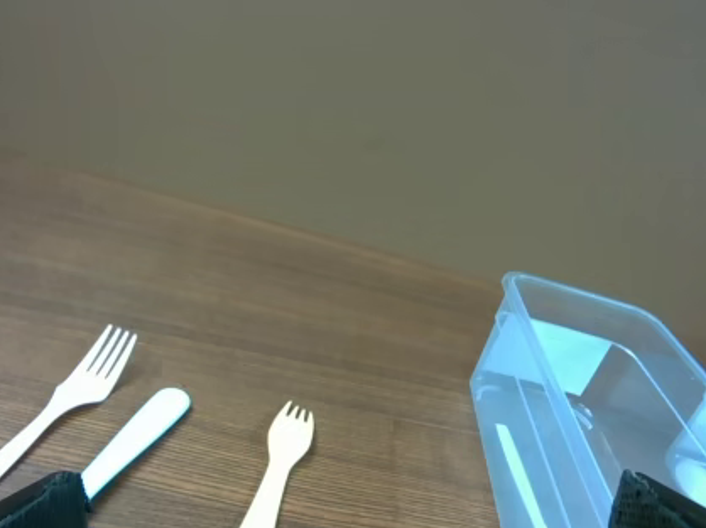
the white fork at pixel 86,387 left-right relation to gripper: Left.
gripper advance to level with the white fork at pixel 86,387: 203 mm.
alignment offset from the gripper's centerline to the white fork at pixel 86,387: Left: 159 mm, down: 117 mm.
